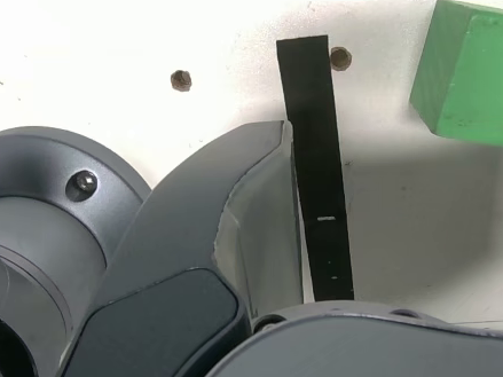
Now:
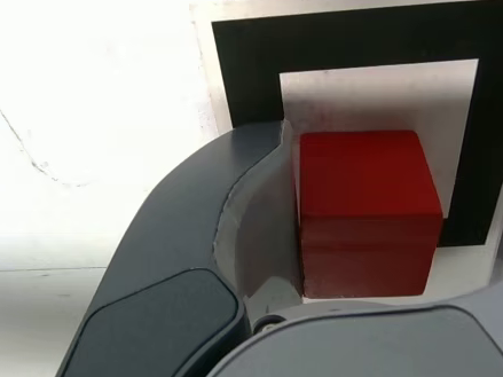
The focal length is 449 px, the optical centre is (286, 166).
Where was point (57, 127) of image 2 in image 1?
out of view
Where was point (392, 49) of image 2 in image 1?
out of view
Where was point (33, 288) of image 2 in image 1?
hidden
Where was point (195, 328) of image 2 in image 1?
on the gripper
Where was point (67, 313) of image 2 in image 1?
hidden
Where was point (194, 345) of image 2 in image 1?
on the gripper
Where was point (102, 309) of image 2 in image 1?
on the gripper
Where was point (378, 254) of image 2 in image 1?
out of view
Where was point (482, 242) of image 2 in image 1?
out of view
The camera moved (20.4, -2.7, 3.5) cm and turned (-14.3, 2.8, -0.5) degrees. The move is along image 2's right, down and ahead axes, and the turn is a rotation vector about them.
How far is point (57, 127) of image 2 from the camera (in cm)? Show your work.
Match in image 1: out of view, so can't triangulate
Estimated depth ≈ 15.6 cm
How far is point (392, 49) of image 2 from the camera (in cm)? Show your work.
Match in image 1: out of view, so can't triangulate
Estimated depth ≈ 13.5 cm
